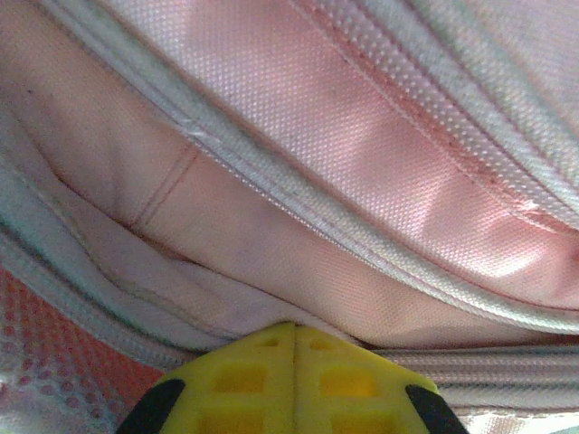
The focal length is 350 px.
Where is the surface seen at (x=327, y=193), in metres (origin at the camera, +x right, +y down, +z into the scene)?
(0.008, -0.005, 0.072)

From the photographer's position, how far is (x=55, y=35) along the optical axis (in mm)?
68

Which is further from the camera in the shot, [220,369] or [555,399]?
[555,399]

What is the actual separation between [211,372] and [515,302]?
0.075m

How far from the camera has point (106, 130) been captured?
0.074 m

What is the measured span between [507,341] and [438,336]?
21mm

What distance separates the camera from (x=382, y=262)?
0.260ft

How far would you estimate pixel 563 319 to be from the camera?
0.086 metres

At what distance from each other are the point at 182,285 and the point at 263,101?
0.046m

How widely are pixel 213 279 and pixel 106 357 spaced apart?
1.12 inches

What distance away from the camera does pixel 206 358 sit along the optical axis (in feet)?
0.236

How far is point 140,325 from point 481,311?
0.082 meters

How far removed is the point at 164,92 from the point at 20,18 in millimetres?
31

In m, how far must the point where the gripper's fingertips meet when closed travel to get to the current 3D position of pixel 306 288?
0.018

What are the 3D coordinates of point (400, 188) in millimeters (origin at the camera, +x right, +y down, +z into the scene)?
(23, -6, 72)

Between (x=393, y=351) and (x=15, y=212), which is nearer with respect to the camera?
(x=15, y=212)

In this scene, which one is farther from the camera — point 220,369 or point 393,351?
point 393,351

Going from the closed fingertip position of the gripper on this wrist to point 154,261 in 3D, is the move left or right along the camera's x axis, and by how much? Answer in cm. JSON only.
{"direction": "left", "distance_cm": 3.3}

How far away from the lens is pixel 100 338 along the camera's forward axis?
0.255 ft

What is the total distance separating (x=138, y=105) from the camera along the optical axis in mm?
74

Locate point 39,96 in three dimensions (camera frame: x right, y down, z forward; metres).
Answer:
(-0.051, -0.025, 0.072)

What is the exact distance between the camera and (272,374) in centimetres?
6.7

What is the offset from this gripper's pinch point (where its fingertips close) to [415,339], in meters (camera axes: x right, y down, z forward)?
(0.033, -0.001, 0.001)

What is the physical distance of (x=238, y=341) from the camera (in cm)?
8.0
